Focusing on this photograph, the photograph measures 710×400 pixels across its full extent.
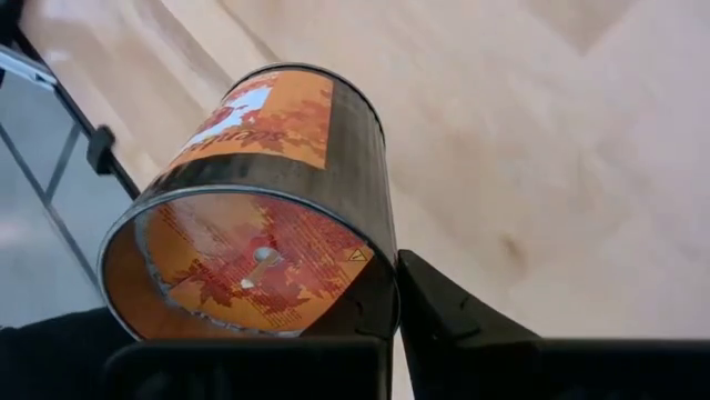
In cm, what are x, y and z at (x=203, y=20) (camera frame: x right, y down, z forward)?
(-14.9, -17.7, 34.5)

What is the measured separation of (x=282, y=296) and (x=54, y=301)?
2.886 meters

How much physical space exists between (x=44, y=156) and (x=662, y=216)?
264.0 cm

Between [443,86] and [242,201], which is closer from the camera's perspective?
[242,201]

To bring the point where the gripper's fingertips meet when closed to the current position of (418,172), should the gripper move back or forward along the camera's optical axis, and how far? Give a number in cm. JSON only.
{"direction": "forward", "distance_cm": 16.3}

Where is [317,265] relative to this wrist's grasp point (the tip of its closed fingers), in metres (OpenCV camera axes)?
(-0.024, 0.002, 0.010)

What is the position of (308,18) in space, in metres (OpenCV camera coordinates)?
(-0.040, -0.153, 0.296)

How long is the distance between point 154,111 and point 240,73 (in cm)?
12.9

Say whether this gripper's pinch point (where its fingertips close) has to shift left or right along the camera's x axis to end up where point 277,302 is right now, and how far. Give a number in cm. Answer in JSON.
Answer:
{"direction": "left", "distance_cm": 3.8}

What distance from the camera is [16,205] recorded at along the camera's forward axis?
2307 millimetres

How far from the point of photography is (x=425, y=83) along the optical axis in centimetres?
26.2

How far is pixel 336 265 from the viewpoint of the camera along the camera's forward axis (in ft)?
0.390

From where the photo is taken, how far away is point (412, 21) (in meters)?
0.260

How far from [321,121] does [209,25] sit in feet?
1.007

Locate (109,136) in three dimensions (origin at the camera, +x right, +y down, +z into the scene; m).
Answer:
(-0.298, -0.080, 0.426)

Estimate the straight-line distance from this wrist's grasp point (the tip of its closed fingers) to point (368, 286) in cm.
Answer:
3.2

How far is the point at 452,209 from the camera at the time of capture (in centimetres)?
26.5

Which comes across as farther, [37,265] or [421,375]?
[37,265]

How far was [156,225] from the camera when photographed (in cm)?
10.5

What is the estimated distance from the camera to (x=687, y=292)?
21.0 centimetres

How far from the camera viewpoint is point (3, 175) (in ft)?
7.471

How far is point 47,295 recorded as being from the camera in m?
2.271

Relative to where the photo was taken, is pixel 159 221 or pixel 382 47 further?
pixel 382 47

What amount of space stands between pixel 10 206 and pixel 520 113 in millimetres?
3182

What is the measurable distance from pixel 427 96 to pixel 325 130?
178 mm

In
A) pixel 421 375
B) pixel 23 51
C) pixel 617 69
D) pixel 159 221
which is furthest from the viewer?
pixel 23 51

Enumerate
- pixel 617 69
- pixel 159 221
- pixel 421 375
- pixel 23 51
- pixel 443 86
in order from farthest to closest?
pixel 23 51 > pixel 443 86 > pixel 617 69 > pixel 159 221 > pixel 421 375
